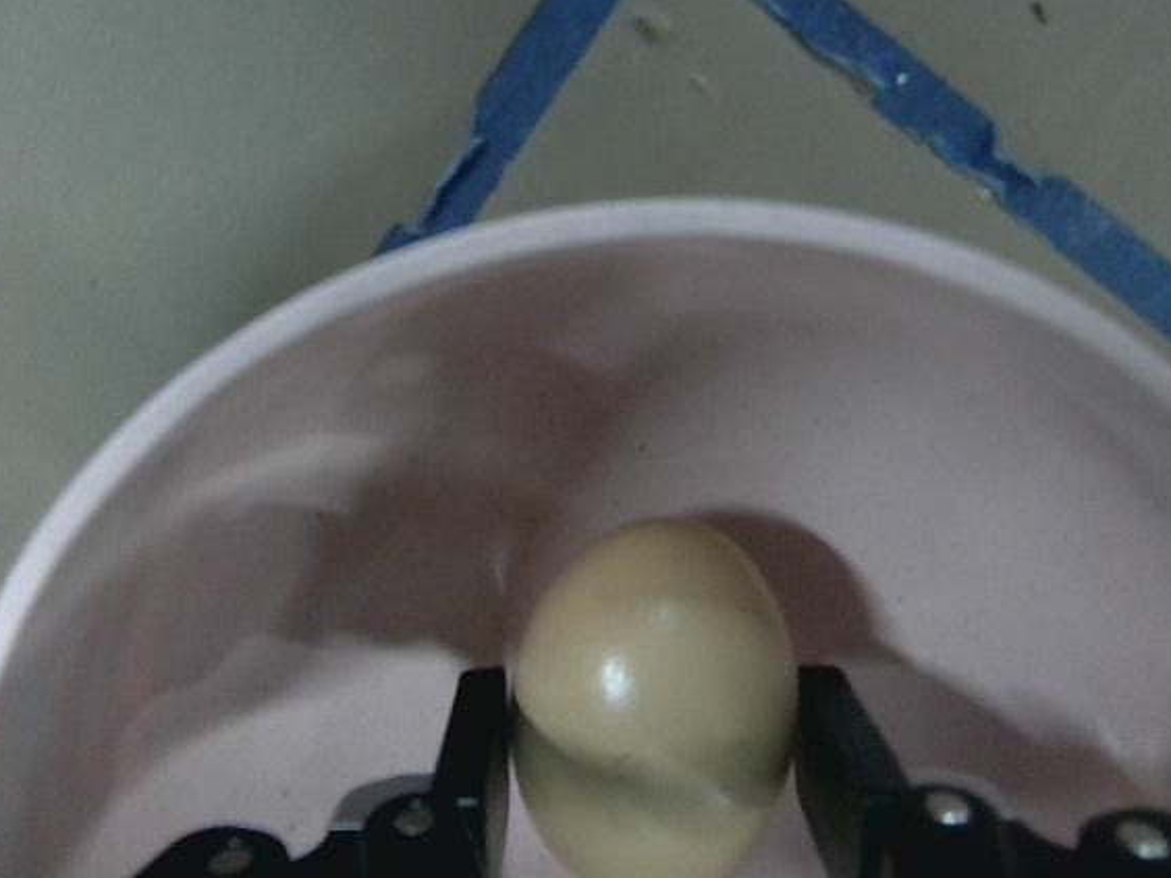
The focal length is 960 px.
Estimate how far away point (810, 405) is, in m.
0.150
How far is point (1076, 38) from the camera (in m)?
0.146
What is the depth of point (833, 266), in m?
0.145
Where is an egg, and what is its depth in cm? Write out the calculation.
Position in the image: (655, 671)
Edges: (515, 698), (796, 698)
Apparent size = 796 - 515 = 281 px
Real size ≈ 4.1 cm
Depth = focal length × real size / apparent size = 960 × 4.1 / 281 = 14.0 cm
